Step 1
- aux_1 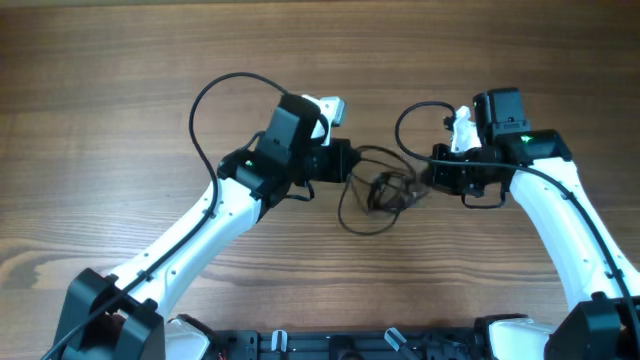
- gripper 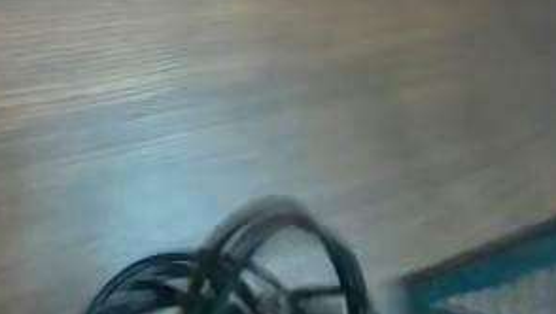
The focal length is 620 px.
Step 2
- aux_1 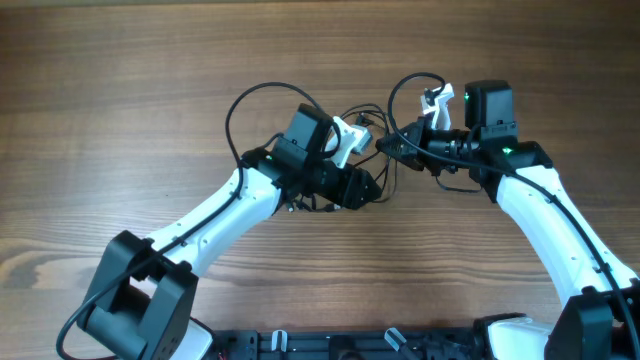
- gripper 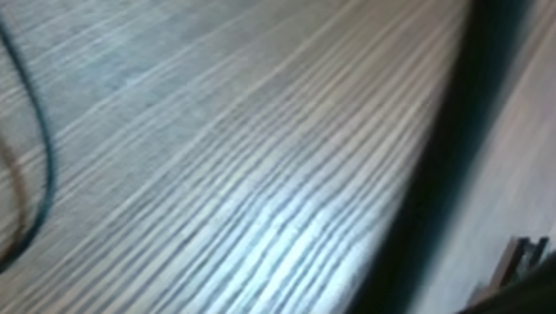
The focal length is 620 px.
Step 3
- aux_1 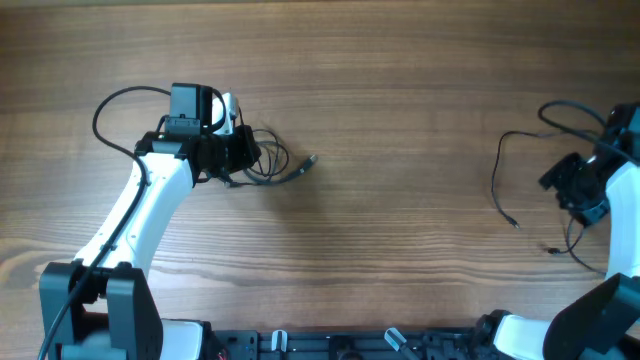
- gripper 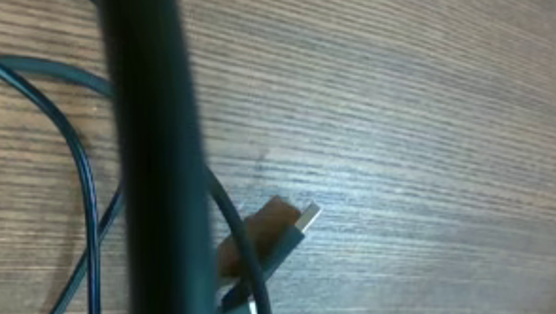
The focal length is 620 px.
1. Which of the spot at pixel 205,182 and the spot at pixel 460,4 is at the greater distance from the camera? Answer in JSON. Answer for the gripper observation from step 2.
{"answer": "spot at pixel 460,4"}
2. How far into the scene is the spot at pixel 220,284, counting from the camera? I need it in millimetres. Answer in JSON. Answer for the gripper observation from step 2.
{"answer_mm": 252}
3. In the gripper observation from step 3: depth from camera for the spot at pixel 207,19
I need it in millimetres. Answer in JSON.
{"answer_mm": 206}
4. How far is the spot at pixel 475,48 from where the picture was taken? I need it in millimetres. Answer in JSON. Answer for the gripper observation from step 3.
{"answer_mm": 290}
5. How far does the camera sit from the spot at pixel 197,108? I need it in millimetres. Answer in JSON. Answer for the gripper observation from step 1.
{"answer_mm": 318}
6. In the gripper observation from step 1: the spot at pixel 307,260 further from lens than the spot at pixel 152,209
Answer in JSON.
{"answer": true}
